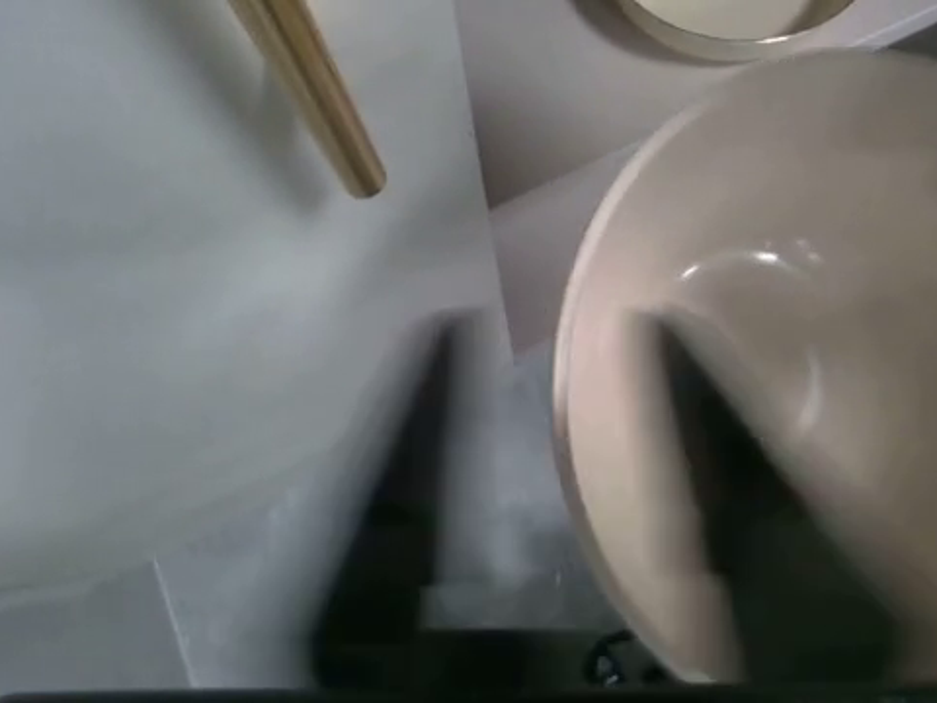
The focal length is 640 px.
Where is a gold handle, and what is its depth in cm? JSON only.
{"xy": [311, 88], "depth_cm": 12.4}
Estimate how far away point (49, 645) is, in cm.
50.5
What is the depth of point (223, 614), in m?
0.636
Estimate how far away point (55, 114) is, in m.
0.129
